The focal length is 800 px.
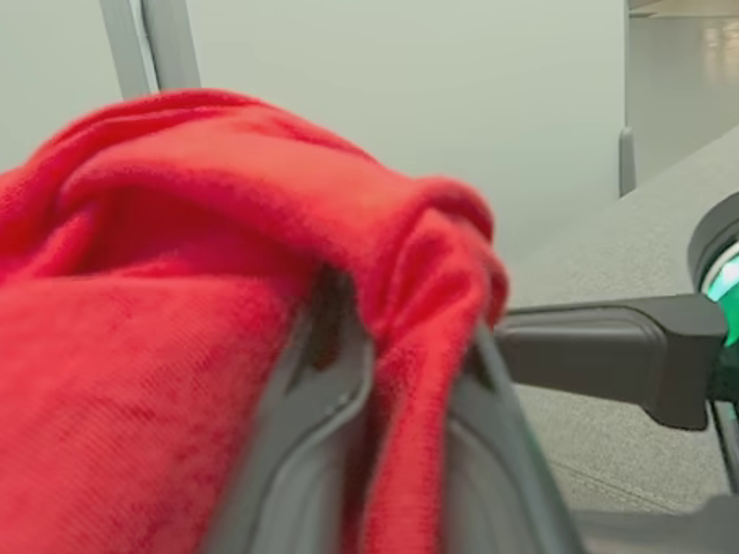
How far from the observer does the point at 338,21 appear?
2.836ft

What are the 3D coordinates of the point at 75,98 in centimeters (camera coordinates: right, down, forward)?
(-24.3, -14.8, 65.4)

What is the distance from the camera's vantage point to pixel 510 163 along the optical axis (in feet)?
3.862

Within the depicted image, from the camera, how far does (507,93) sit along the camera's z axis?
1.138m

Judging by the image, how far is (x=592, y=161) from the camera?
4.519 feet

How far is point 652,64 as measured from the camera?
3.225 m

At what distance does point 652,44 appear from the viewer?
358.1 cm

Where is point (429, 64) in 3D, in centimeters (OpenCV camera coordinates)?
(7.7, -26.7, 99.2)

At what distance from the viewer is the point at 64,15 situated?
25.04 inches

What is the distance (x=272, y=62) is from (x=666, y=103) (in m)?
2.188

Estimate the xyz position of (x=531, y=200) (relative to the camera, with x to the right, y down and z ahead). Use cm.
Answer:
(25.4, -11.9, 124.1)

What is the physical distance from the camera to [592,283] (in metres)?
0.604

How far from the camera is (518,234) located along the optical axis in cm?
122.4
